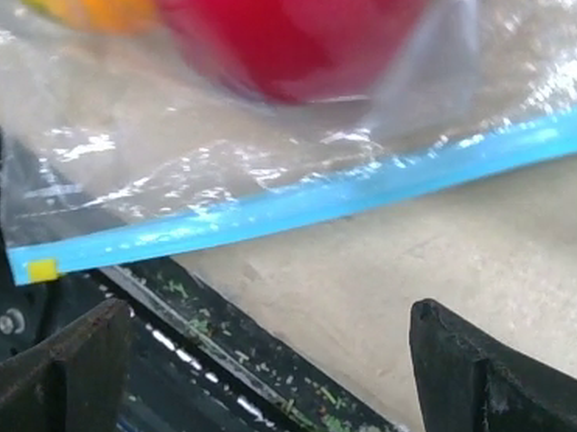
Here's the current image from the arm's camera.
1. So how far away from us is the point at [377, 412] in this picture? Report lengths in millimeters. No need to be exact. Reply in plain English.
That's 244 millimeters.
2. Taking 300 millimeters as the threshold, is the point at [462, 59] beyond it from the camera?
No
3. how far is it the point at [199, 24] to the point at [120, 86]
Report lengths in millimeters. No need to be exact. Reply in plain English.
116 millimeters
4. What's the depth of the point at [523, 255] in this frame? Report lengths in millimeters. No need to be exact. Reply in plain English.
The point at [523, 255] sits about 199 millimeters away.
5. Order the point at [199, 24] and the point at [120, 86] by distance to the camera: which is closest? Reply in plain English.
It looks like the point at [199, 24] is nearer.
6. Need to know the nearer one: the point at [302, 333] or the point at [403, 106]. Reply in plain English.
The point at [403, 106] is closest.
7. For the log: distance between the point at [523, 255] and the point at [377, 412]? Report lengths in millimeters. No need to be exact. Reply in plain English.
Roughly 90 millimeters in a straight line.
